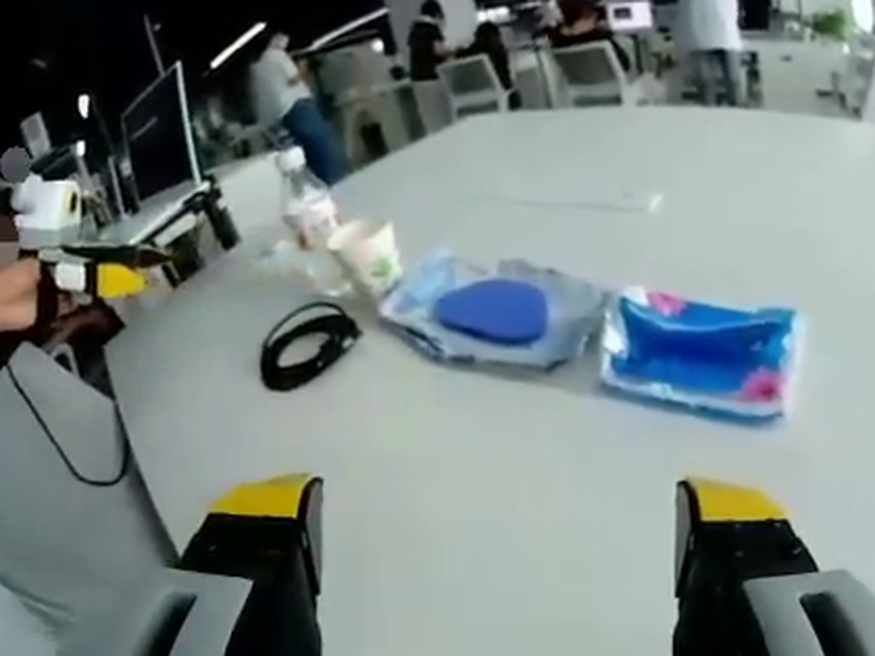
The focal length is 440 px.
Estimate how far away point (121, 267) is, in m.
0.288
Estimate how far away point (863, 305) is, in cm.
27.7
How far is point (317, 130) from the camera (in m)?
2.943
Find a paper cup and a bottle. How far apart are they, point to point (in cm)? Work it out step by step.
Paper cup: pixel (365, 250), depth: about 41.1 cm
Bottle: pixel (309, 209), depth: about 44.5 cm
Gap across the image: about 9.1 cm
Depth gap = 44.5 - 41.1 = 3.4 cm
Straight-line distance = sqrt(gap across the image^2 + depth gap^2) = sqrt(9.1^2 + 3.4^2) = 9.7 cm
